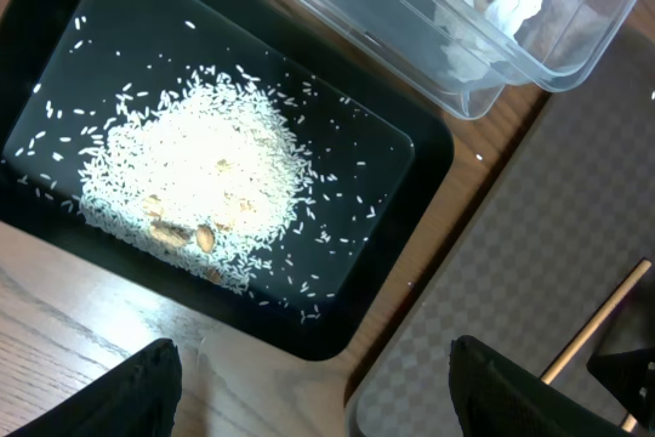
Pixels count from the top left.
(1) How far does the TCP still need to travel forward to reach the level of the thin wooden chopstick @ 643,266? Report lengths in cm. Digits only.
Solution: 23
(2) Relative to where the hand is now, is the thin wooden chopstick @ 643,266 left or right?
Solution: right
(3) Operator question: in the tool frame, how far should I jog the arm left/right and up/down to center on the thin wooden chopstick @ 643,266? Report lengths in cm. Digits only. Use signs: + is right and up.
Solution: [30, -12]
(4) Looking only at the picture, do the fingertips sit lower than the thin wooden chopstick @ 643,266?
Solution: yes
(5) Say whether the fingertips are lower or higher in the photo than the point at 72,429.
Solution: higher
